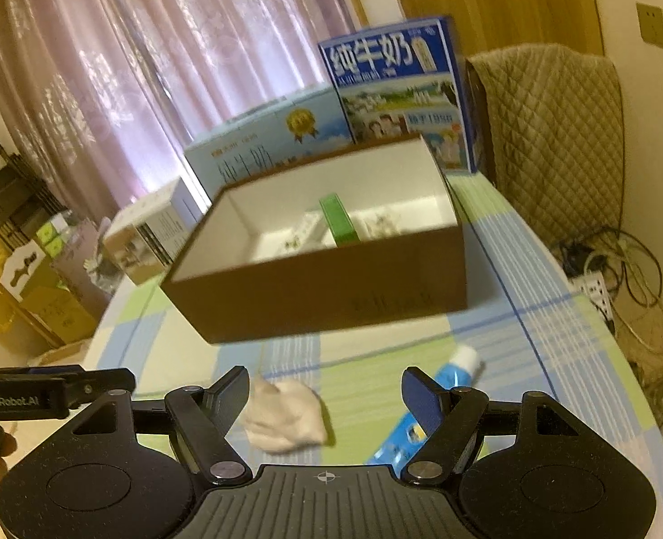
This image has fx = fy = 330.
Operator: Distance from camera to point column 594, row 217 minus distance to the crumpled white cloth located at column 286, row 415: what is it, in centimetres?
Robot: 38.8
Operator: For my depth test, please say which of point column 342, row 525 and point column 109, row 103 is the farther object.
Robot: point column 109, row 103
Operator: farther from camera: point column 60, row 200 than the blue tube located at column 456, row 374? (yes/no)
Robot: Yes
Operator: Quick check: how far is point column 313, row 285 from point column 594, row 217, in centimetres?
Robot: 78.5
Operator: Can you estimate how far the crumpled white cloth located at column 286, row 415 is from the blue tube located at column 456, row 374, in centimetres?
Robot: 15.5
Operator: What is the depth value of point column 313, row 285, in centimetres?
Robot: 34.1
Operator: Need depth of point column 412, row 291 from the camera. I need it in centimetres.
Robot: 33.4
